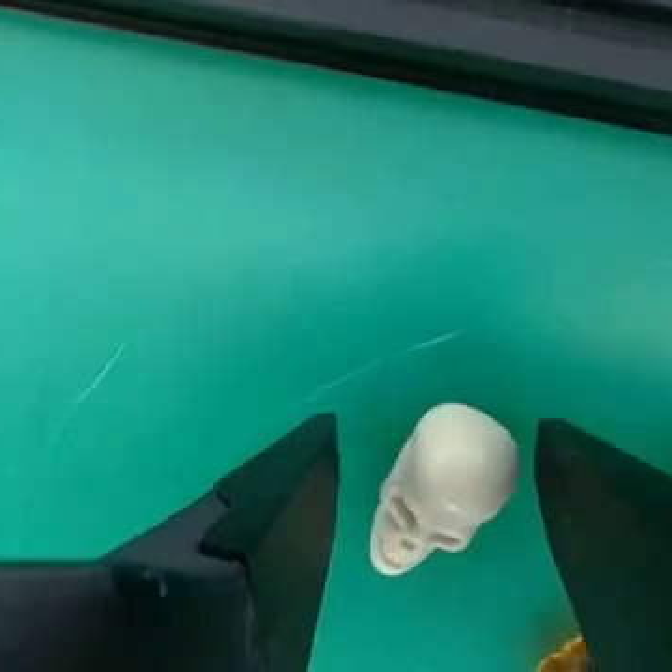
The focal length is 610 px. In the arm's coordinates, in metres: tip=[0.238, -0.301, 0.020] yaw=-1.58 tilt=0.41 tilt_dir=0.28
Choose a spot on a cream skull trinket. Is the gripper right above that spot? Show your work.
Cream skull trinket: at (445, 490)
Spot straight below the gripper: (441, 442)
Error right in the image ≈ 0.001 m
Error up in the image ≈ -0.008 m
Image right, in the arm's axes = (cos(yaw), sin(yaw)) = (cos(-1.58), sin(-1.58)) = (-0.009, -1.000)
Image up, in the arm's axes = (-sin(yaw), cos(yaw)) = (1.000, -0.009)
Move = error right × image right + error up × image up = 0.001 × (-0.009, -1.000) + (-0.008) × (1.000, -0.009) = (-0.008, -0.001) m
Goal = tip + move = (0.238, -0.301) + (-0.008, -0.001) = (0.230, -0.302) m
Length of the move = √((-0.008)² + (-0.001)²) = 0.008 m
Lined up (within 0.02 m)? 0.008 < 0.02, so yes
